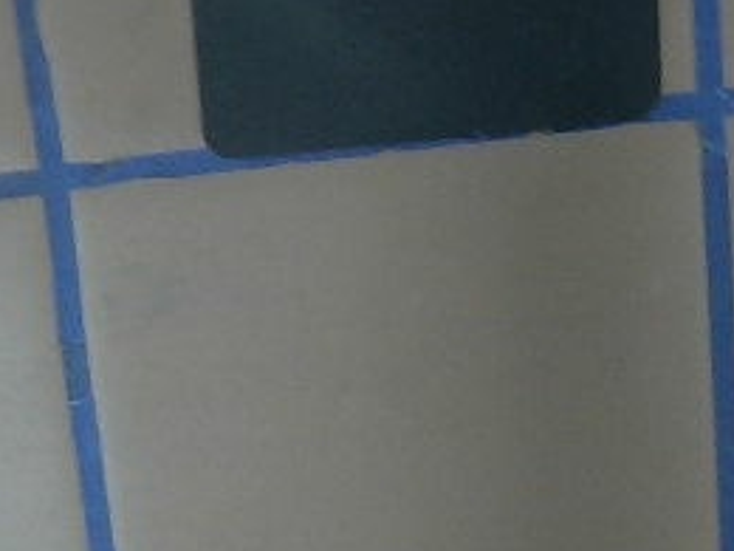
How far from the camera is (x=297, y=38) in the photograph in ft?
1.509

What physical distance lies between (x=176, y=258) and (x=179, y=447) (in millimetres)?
73

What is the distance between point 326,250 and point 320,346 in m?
0.036

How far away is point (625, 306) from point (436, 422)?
0.082 m

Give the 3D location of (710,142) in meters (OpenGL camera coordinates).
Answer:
(0.122, 0.048, -0.478)

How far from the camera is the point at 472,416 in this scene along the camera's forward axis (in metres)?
0.495

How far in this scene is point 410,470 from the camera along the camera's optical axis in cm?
49.8

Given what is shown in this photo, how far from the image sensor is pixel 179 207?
471 mm

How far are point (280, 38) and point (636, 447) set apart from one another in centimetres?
20.2

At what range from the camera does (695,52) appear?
1.543 feet

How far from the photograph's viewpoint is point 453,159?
473mm

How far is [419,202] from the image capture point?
476mm

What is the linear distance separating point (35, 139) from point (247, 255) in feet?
0.288

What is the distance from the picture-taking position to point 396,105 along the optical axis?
0.467m

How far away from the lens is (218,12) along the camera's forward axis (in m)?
0.456

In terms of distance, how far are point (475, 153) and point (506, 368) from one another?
0.081m

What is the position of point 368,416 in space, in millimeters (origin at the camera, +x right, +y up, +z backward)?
(0, -53, -493)

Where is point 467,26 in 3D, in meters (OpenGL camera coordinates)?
(0.035, 0.088, -0.463)
